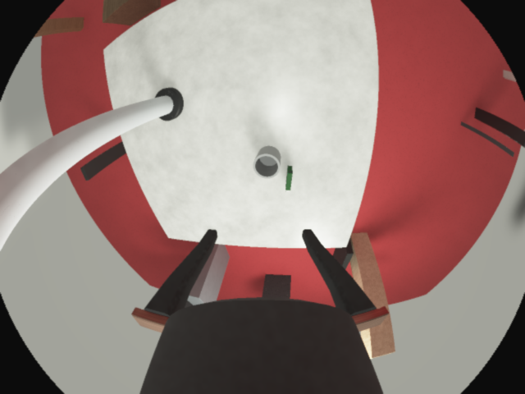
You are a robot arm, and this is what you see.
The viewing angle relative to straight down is 37°.
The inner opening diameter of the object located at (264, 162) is 51 millimetres.
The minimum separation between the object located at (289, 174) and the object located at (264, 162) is 21 millimetres.
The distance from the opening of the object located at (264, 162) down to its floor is 55 millimetres.
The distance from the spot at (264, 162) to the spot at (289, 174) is 76 millimetres.
